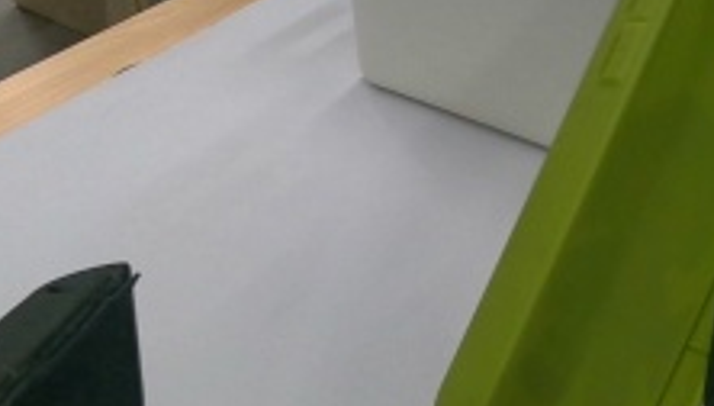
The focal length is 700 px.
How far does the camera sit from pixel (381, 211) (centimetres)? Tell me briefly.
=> 32.9 cm or so.
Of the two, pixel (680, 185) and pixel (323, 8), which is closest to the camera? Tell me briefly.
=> It looks like pixel (680, 185) is nearer.
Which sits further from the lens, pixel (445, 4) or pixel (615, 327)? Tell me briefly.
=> It's pixel (445, 4).
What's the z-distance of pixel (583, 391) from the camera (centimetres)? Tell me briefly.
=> Close to 16.2 cm.
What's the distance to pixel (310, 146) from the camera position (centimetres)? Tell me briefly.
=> About 37.2 cm from the camera.
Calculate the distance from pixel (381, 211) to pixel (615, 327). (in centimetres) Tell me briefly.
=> My estimate is 17.3 cm.
